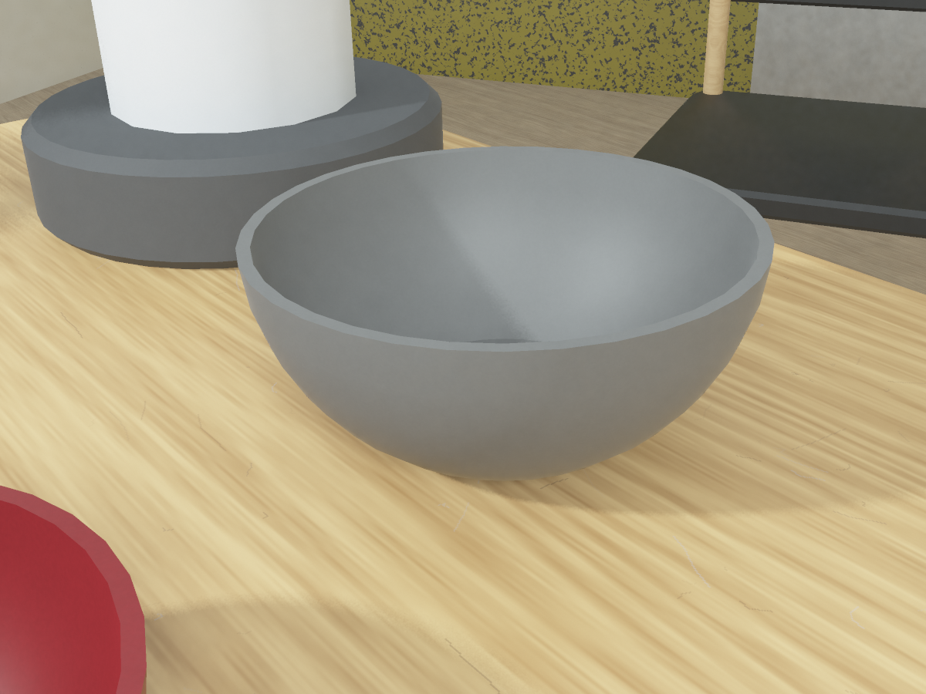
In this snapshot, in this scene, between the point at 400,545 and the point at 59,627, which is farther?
the point at 400,545

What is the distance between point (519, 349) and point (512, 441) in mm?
23

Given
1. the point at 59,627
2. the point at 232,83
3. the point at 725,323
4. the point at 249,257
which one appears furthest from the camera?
the point at 232,83

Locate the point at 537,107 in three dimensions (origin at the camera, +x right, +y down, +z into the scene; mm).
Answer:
(215, -693, 3206)

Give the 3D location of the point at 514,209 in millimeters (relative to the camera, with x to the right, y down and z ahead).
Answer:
(13, -36, 289)

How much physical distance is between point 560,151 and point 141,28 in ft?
0.467

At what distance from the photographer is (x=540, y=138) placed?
2945 mm

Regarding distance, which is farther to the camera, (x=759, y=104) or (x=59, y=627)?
(x=759, y=104)

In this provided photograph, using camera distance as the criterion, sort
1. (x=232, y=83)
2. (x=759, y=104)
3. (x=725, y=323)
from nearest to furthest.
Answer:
(x=725, y=323) → (x=232, y=83) → (x=759, y=104)

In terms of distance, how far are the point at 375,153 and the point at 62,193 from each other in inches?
3.85

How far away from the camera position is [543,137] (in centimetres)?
295.0

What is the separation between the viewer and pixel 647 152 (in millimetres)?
1368

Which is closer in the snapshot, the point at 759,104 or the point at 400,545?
the point at 400,545

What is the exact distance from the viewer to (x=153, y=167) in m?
0.325

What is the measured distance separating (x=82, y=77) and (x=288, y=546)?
3.751 m

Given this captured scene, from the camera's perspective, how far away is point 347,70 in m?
0.373

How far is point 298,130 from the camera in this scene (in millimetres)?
348

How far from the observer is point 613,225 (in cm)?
28.1

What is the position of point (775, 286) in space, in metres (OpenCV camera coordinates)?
(0.091, -0.018, 0.321)

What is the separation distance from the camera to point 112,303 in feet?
1.053

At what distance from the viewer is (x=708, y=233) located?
259 mm

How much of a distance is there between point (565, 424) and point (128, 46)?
0.216 metres

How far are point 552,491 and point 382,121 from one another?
165 millimetres
